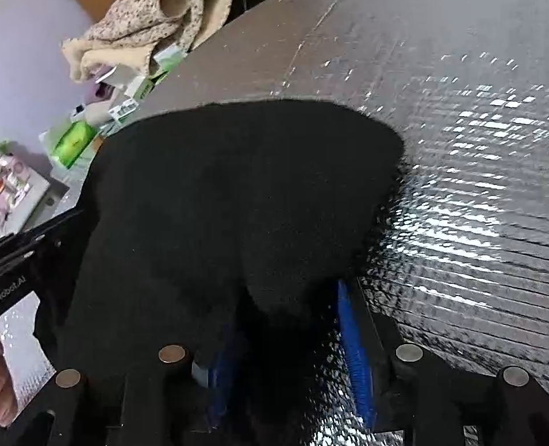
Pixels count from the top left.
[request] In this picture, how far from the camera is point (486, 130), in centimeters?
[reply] 14.3 cm.
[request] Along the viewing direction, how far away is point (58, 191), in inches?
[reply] 35.7 in.
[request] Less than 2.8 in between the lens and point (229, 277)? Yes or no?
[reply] No.
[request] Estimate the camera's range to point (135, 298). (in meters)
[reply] 0.141 m.
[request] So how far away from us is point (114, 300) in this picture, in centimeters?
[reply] 14.5 cm.
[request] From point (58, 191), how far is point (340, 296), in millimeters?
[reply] 1040 mm.
